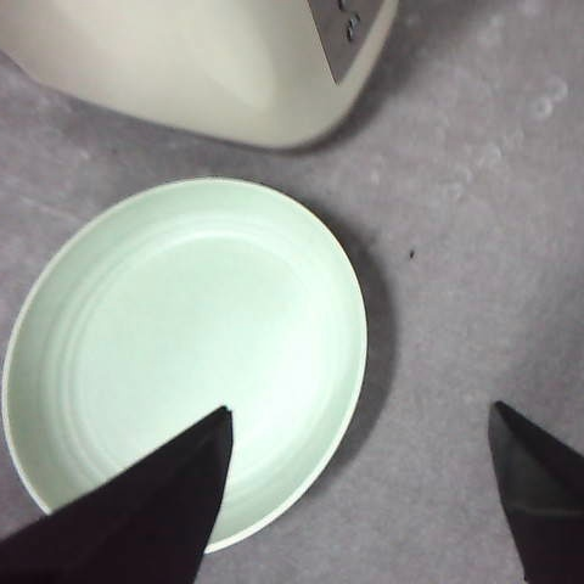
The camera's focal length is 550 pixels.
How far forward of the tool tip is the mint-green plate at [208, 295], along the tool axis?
0.194 m

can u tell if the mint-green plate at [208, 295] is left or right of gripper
left

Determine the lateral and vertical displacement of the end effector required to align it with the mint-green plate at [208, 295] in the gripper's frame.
left 0.089 m, then down 0.047 m

